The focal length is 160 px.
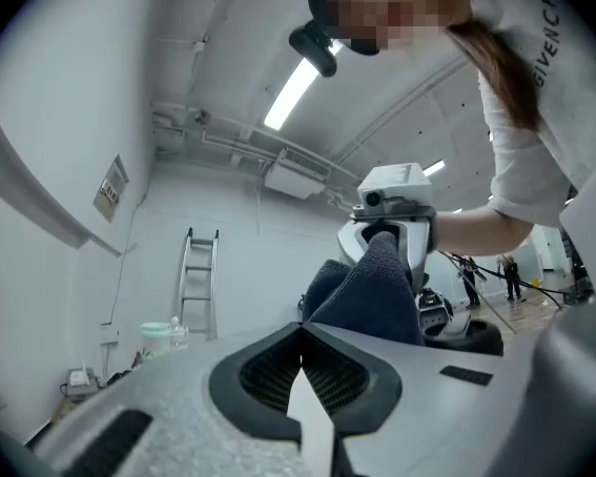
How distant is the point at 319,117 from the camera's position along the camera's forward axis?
2.076 meters

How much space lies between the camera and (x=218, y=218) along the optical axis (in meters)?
2.229

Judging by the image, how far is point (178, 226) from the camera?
73.63 inches

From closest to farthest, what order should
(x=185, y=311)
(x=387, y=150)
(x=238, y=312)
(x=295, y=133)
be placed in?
(x=185, y=311) → (x=238, y=312) → (x=295, y=133) → (x=387, y=150)

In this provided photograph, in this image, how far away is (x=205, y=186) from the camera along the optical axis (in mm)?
2272

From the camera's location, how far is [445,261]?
4196mm

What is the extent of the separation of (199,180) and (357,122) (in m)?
2.679

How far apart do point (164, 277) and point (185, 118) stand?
6.744 feet

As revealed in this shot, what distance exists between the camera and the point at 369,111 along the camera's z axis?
1.952 meters

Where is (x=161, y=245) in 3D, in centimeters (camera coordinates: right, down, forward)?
(-174.8, 7.0, 166.7)

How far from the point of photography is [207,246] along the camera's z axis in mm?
2012

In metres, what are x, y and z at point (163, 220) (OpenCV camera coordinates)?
(-1.820, -0.267, 1.777)

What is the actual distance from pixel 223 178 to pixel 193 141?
2.491ft

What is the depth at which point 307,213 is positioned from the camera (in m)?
3.246

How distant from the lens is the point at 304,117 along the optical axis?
2.072 metres

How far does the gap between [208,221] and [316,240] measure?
6.439 feet

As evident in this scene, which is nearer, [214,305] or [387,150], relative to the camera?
[214,305]

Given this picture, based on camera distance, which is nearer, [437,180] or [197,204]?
[197,204]

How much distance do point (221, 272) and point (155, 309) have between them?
37.37 inches

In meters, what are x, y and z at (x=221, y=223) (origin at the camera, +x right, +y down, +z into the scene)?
(-1.138, -0.233, 2.228)

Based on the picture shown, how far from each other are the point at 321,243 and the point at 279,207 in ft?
3.549

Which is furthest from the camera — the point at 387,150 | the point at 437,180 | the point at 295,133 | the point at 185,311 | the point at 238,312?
the point at 437,180

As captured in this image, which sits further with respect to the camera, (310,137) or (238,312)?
(310,137)
